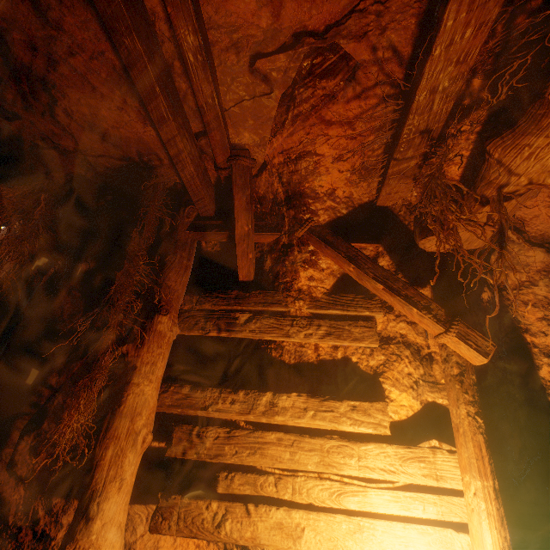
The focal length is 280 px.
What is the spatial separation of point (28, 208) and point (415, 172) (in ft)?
12.3

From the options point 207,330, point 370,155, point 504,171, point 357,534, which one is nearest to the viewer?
point 504,171

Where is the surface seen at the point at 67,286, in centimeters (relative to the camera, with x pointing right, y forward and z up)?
(-251, 333, -14)

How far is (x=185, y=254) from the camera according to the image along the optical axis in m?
2.88

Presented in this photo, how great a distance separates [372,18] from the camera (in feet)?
5.67

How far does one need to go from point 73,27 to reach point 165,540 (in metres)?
4.15

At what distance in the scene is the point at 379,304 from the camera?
2.71 m

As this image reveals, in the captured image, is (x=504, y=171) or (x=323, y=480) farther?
(x=323, y=480)

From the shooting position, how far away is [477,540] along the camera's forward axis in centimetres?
177

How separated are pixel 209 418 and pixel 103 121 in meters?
2.96

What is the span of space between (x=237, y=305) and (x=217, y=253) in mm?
811

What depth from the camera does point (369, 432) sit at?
7.34 ft

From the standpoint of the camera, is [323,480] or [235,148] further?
[235,148]

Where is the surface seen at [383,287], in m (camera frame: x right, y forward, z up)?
(0.93, 2.35, -0.11)

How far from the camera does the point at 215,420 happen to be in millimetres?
2717

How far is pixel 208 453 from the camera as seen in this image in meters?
2.27

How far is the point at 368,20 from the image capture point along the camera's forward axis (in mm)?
1735

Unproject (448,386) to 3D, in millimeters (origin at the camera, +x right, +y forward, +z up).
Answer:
(1397, 2219, -898)

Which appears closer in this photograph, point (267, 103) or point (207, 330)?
point (267, 103)

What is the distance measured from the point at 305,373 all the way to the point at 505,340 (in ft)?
6.25

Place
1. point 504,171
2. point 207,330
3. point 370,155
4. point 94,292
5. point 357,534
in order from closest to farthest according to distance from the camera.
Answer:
point 504,171
point 357,534
point 370,155
point 207,330
point 94,292

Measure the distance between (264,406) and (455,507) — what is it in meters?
1.55

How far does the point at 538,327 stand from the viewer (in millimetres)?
2605
